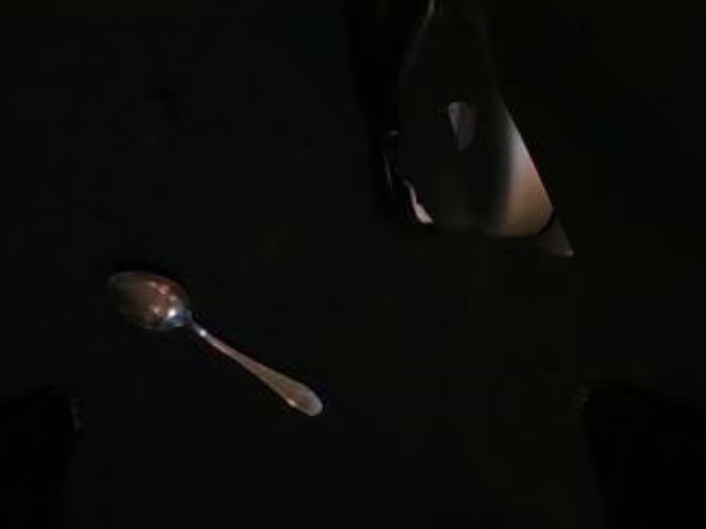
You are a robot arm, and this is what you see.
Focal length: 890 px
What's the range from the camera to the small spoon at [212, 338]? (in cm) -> Somewhere near 48.4 cm.
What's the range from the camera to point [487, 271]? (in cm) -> Somewhere near 49.9 cm.
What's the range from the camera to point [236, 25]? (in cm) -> Somewhere near 43.8 cm.
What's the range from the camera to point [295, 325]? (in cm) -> Somewhere near 49.0 cm.
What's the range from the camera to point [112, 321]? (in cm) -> Somewhere near 47.2 cm.
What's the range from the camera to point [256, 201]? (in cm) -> Somewhere near 46.6 cm.
